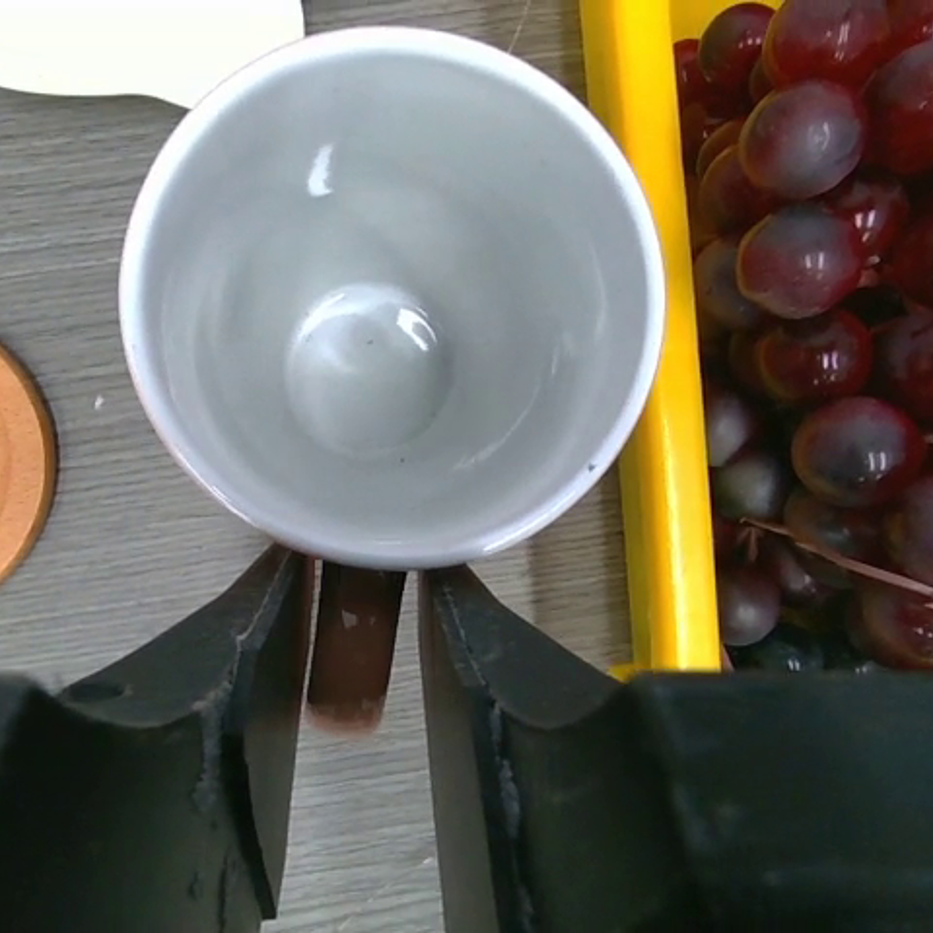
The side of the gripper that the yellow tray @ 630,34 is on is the right.
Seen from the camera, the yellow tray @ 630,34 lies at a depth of sixteen centimetres.
